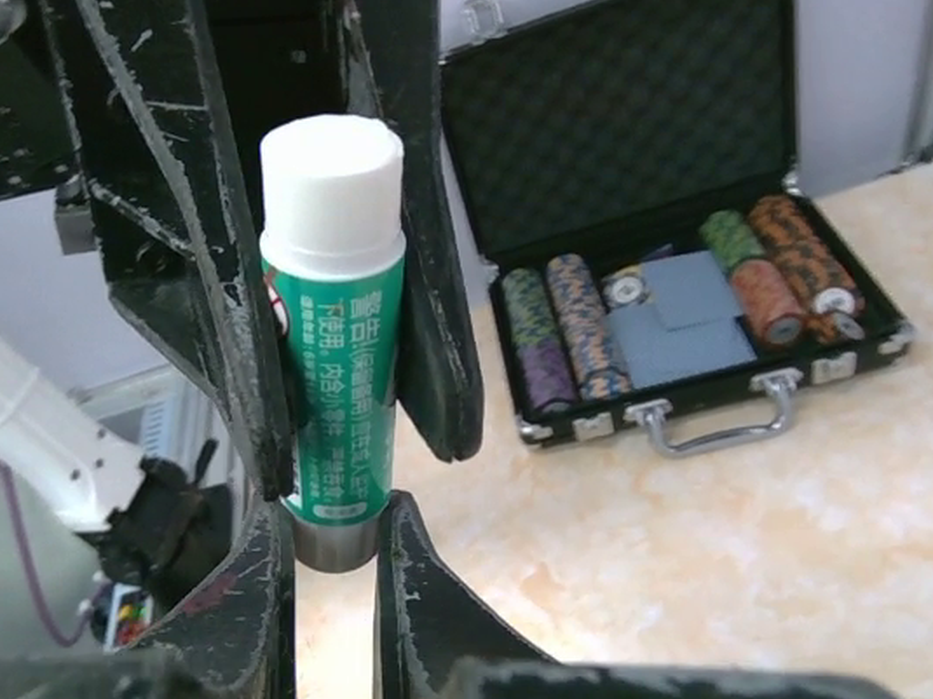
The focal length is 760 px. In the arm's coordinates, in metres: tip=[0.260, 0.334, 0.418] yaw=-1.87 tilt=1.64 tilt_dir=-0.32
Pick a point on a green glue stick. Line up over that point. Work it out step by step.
Green glue stick: at (332, 241)
Going straight down, the gripper lands at: (346, 506)
Error right in the image ~ 0.020 m
Error up in the image ~ -0.012 m (measured in the arm's xy plane; from this camera angle, the point appears above the landing spot)
Image right, in the arm's axes = (cos(yaw), sin(yaw)) = (cos(-1.87), sin(-1.87)) = (-0.295, -0.956)
Image up, in the arm's axes = (-sin(yaw), cos(yaw)) = (0.956, -0.295)
Move = error right * image right + error up * image up = 0.020 * (-0.295, -0.956) + (-0.012) * (0.956, -0.295) = (-0.017, -0.016) m
New position = tip + move = (0.260, 0.334) + (-0.017, -0.016) = (0.243, 0.318) m
Length of the move = sqrt((-0.017)**2 + (-0.016)**2) = 0.023 m
Lined up already (within 0.02 m)? 0.023 >= 0.02, so no
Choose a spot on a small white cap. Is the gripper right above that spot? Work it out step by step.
Small white cap: at (332, 154)
Going straight down, the gripper lands at: (346, 506)
Error right in the image ~ 0.023 m
Error up in the image ~ -0.007 m (measured in the arm's xy plane; from this camera angle, the point appears above the landing spot)
Image right, in the arm's axes = (cos(yaw), sin(yaw)) = (cos(-1.87), sin(-1.87)) = (-0.295, -0.956)
Image up, in the arm's axes = (-sin(yaw), cos(yaw)) = (0.956, -0.295)
Move = error right * image right + error up * image up = 0.023 * (-0.295, -0.956) + (-0.007) * (0.956, -0.295) = (-0.013, -0.020) m
New position = tip + move = (0.260, 0.334) + (-0.013, -0.020) = (0.247, 0.314) m
Length of the move = sqrt((-0.013)**2 + (-0.020)**2) = 0.024 m
Lined up (within 0.02 m)? 0.024 >= 0.02, so no
